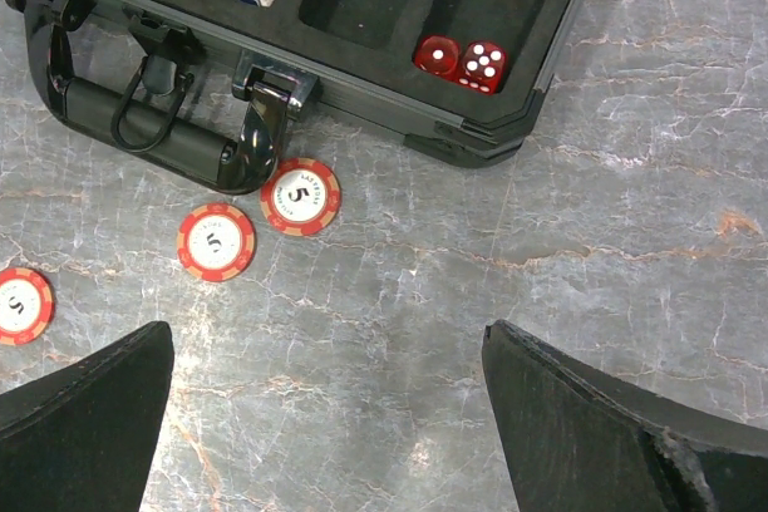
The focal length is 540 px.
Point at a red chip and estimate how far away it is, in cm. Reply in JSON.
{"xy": [303, 192], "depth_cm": 27.1}
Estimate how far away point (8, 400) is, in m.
0.090
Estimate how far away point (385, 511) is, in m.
0.250
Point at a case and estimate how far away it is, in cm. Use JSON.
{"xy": [318, 49], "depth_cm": 22.5}
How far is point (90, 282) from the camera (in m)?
0.277
